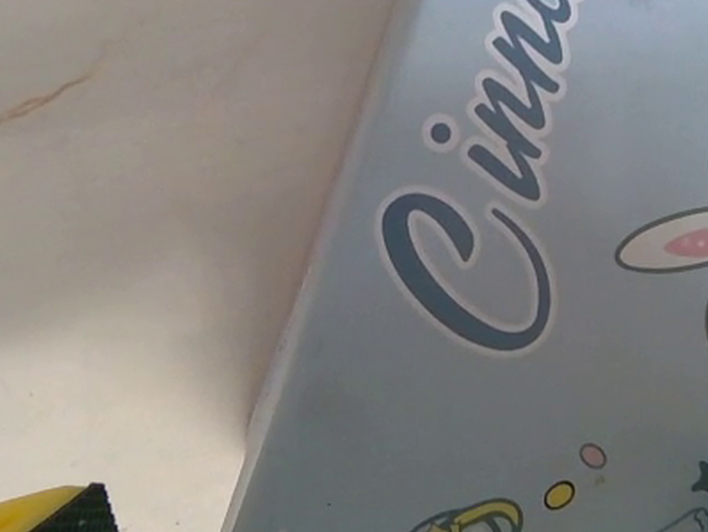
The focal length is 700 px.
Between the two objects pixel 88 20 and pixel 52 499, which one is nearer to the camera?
pixel 52 499

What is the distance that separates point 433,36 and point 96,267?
8.2cm

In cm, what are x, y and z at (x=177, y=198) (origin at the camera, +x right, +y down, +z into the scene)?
(-3.6, -1.4, 14.7)

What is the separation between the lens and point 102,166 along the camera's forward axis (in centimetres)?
14.5

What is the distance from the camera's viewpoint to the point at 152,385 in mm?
148

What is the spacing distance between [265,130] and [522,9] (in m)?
0.06

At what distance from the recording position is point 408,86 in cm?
13.8

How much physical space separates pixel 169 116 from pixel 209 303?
3.9 centimetres

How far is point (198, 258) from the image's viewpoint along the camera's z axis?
0.15 m

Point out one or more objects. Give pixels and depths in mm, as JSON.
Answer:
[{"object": "counter", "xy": [70, 102], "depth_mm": 143}]

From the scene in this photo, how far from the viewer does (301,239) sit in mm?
150

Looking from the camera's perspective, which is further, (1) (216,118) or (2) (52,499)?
(1) (216,118)

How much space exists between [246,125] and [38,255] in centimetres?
4.8

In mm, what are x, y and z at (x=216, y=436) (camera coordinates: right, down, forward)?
(-28, 36, 150)

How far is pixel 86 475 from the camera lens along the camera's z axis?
0.15 metres

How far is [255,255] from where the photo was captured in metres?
0.15

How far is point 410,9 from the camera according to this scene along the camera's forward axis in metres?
0.14
